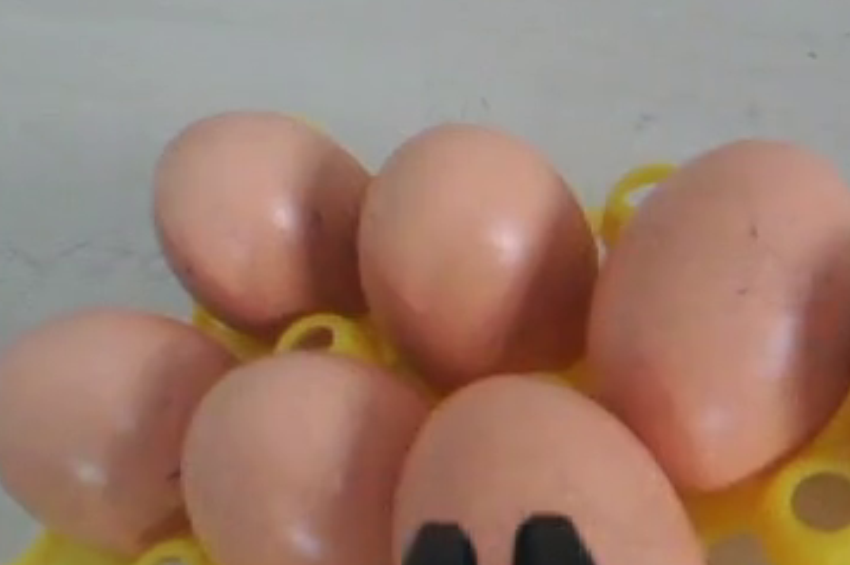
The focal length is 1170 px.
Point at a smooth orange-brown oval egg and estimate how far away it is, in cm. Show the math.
Location: (737, 290)
Edges: (643, 200), (832, 413)
Size in the image = √((832 − 643)² + (413 − 200)²) = 285 px
True size ≈ 4.3 cm
Distance from the camera = focal length × true size / size in the image = 1170 × 4.3 / 285 = 17.7 cm
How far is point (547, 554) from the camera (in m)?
0.11
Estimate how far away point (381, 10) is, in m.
0.34
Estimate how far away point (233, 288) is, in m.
0.22
